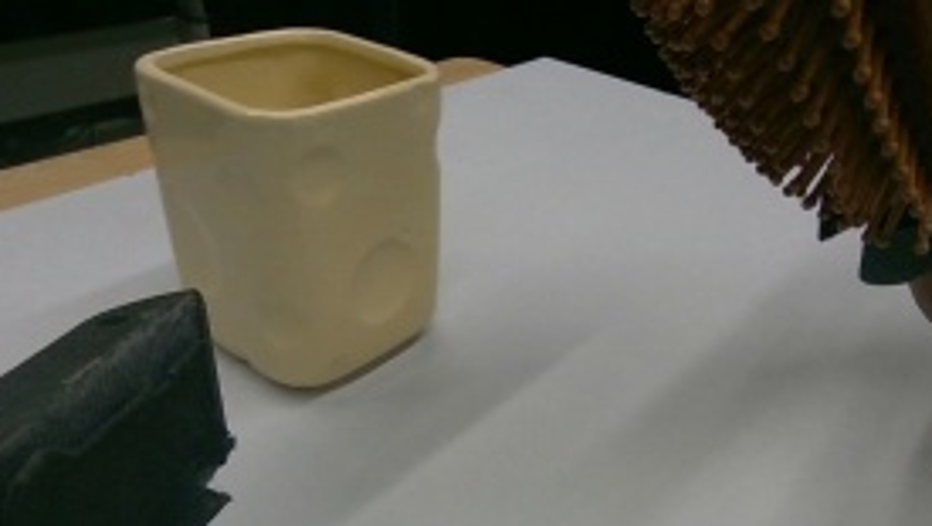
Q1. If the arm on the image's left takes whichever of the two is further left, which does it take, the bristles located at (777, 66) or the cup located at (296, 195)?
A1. The cup

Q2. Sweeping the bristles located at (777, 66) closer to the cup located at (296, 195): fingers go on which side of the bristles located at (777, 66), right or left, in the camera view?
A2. Right

